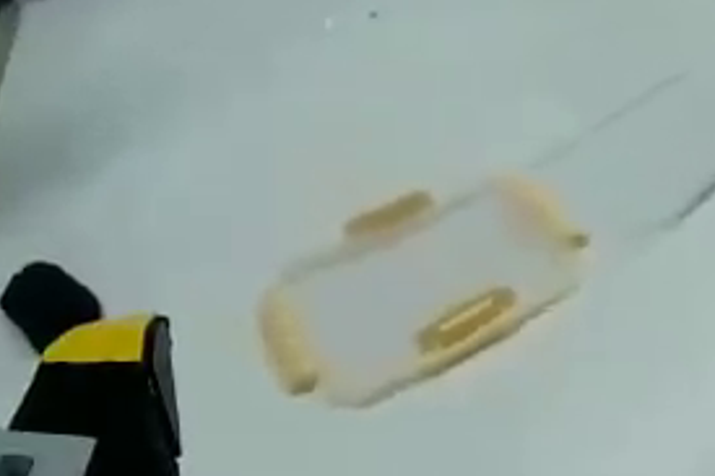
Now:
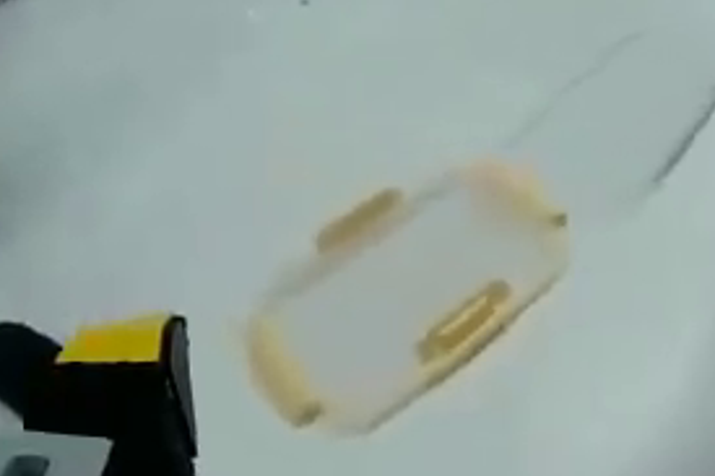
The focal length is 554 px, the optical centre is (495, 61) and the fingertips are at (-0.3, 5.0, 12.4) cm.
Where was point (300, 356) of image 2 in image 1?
[305, 329]
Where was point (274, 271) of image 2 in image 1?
[298, 249]
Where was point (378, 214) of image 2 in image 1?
[404, 214]
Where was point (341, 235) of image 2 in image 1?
[369, 226]
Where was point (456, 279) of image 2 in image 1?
[466, 282]
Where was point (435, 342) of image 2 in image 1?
[435, 335]
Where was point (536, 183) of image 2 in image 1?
[559, 204]
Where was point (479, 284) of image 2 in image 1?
[485, 288]
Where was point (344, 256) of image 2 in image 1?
[366, 247]
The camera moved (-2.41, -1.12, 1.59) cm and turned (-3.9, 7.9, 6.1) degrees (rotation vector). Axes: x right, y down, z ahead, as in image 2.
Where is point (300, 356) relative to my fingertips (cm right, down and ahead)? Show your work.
Match in image 1: (305, 329)
Lens distortion: too large to triangulate
Depth by eye ≈ 26.4 cm
Right of the camera ≈ -10.9 cm
Down from the camera ≈ 16.5 cm
From the fingertips = (right, down, depth) - fingertips = (-10.9, 16.5, 26.4) - (-0.3, 5.0, 12.4) = (-10.6, 11.5, 14.0) cm
Between the fingers? no
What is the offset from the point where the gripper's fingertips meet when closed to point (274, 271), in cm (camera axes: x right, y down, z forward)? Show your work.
Match in image 1: (298, 249)
Lens distortion: too large to triangulate
Depth by eye ≈ 31.0 cm
Right of the camera ≈ -13.9 cm
Down from the camera ≈ 13.2 cm
From the fingertips = (right, down, depth) - fingertips = (-13.9, 13.2, 31.0) - (-0.3, 5.0, 12.4) = (-13.6, 8.2, 18.6) cm
Between the fingers? no
